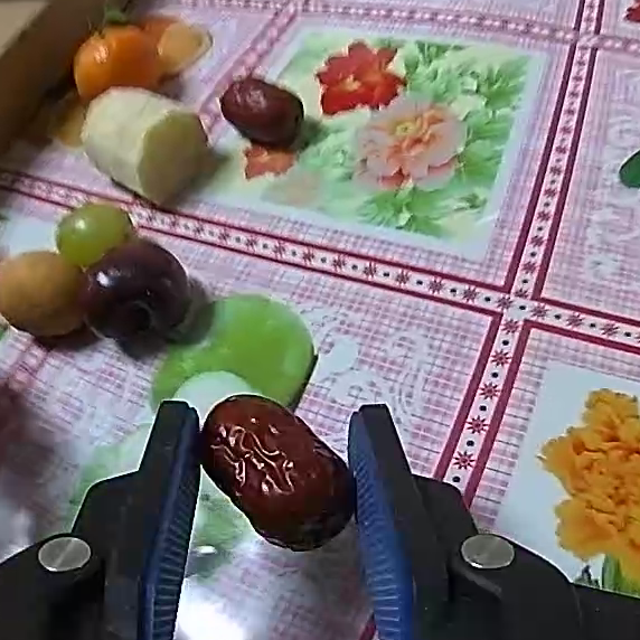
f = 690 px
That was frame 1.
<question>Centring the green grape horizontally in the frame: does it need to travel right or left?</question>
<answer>right</answer>
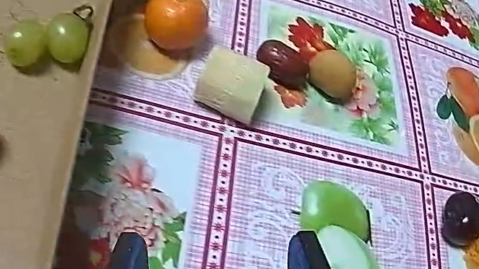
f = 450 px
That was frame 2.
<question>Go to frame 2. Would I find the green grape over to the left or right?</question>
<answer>left</answer>
